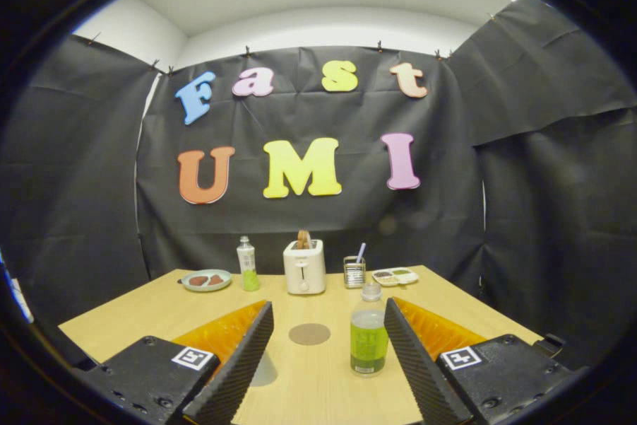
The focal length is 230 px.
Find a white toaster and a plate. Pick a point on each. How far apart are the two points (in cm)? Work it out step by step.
White toaster: pixel (305, 267), depth ≈ 64.9 cm
Plate: pixel (206, 279), depth ≈ 70.5 cm
Offset in the image plane ≈ 39.4 cm
Depth offset = 70.5 − 64.9 = 5.6 cm
Straight-line distance = √(offset in the image plane² + depth offset²) = √(39.4² + 5.6²) = 39.8 cm
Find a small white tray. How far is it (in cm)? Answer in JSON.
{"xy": [395, 276], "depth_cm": 74.3}
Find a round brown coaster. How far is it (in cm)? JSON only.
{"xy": [310, 334], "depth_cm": 41.6}
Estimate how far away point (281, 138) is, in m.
0.98
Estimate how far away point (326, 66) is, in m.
1.00
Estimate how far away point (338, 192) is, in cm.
97.8
